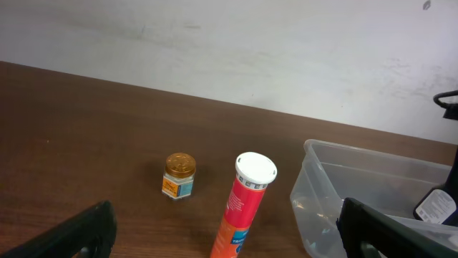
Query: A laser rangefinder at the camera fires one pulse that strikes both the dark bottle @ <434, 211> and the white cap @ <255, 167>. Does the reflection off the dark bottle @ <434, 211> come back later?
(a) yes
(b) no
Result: (a)
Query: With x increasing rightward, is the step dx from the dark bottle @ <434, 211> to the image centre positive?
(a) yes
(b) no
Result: (b)
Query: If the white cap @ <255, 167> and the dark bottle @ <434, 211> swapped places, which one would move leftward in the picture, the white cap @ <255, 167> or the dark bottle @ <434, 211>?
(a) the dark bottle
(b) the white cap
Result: (a)
